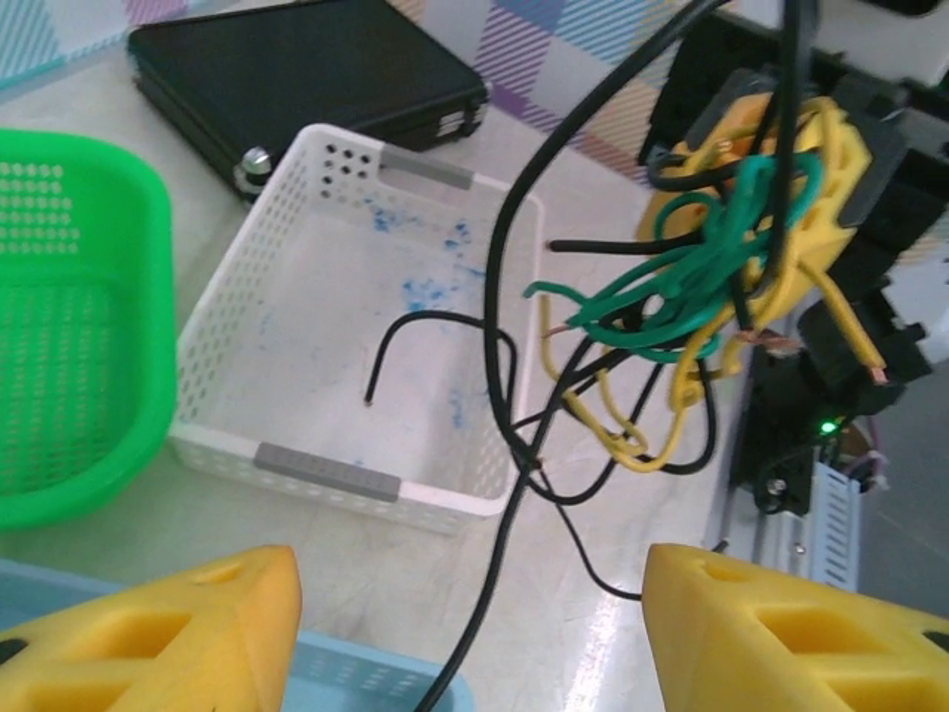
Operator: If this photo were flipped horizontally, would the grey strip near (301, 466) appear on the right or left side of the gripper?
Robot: right
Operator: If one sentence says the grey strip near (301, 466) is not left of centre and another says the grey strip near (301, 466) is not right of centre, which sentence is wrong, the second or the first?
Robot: the first
